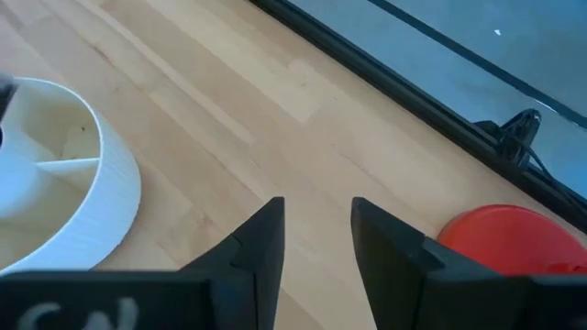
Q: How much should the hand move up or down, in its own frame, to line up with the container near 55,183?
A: It's 34 millimetres down.
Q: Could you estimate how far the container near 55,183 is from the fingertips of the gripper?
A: I'd put it at 217 millimetres.
